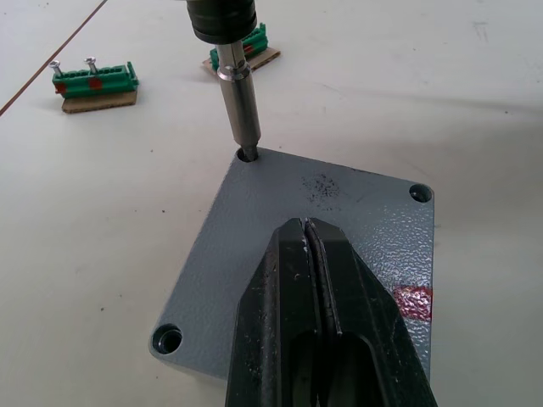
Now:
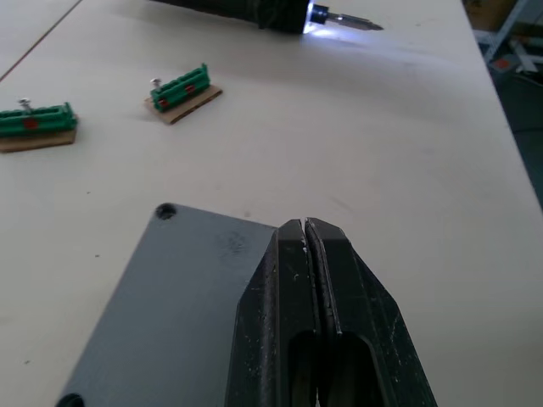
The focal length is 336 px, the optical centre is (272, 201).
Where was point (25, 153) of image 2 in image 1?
[89, 113]
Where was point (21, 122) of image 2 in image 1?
[86, 82]
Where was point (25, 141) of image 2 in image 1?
[90, 101]
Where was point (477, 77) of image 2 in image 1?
out of view
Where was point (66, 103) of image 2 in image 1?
[128, 63]
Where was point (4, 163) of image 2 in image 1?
[71, 123]
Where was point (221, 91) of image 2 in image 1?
[278, 52]
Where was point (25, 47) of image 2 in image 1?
[85, 14]
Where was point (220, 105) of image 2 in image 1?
[277, 67]
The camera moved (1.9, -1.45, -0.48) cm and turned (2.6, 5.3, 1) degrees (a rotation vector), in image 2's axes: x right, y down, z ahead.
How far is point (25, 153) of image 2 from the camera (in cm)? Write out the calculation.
Same point in image 1: (89, 113)
Lens distortion: small
Without the rotation = (89, 113) rotated by (-2.6, -5.3, -1) degrees = (47, 128)
Parallax in y = 128 - 153 = -25 px
Pixels from centre = 128 - 201 = -73 px
Depth = (focal length × move down - pixels from centre × move ahead) / parallax = (336 × (-1.45) - (-73) × (-0.48)) / (-25) = (-487.2 - 35.04) / (-25) = -522.24 / (-25) = 20.9 cm
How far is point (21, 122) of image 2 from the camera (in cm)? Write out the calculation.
Same point in image 1: (86, 82)
Lens distortion: small
Without the rotation = (86, 82) rotated by (-2.6, -5.3, -1) degrees = (44, 96)
Parallax in y = 96 - 122 = -26 px
Pixels from centre = 96 - 201 = -105 px
Depth = (focal length × move down - pixels from centre × move ahead) / parallax = (336 × (-1.45) - (-105) × (-0.48)) / (-26) = (-487.2 - 50.4) / (-26) = -537.6 / (-26) = 20.7 cm
